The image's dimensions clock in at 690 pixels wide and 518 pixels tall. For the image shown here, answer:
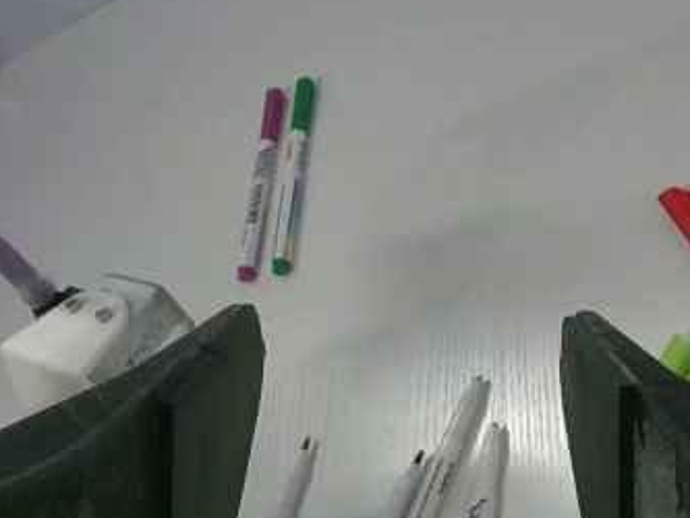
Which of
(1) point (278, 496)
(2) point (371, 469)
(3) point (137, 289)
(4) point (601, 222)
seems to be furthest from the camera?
(1) point (278, 496)

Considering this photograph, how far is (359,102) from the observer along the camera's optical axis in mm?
511

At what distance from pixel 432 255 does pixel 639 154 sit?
11.7 centimetres

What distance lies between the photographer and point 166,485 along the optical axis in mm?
104

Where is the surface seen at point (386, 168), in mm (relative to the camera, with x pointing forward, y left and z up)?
(471, -25, 52)

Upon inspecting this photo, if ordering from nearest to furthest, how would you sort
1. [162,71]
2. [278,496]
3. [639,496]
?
[639,496], [278,496], [162,71]

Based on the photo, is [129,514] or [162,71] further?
[162,71]

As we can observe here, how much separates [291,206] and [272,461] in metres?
0.153

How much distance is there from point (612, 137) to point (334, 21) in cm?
25.4

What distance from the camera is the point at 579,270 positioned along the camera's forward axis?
362mm

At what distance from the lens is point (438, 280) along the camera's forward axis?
0.413 meters

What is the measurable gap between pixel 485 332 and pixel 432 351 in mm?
30

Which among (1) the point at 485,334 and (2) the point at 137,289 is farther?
(1) the point at 485,334

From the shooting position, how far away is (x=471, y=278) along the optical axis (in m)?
0.400

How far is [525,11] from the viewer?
0.451 m

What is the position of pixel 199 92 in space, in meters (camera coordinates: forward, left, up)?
(0.639, 0.110, 0.129)

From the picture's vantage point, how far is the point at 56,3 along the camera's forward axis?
827mm

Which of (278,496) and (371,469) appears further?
(278,496)

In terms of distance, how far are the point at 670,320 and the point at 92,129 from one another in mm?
549

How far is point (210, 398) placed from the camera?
12.3cm

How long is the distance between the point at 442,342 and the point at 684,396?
0.302 m

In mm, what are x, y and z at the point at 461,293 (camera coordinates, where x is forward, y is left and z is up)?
(400, -58, -17)

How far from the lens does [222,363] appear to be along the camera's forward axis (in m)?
0.129
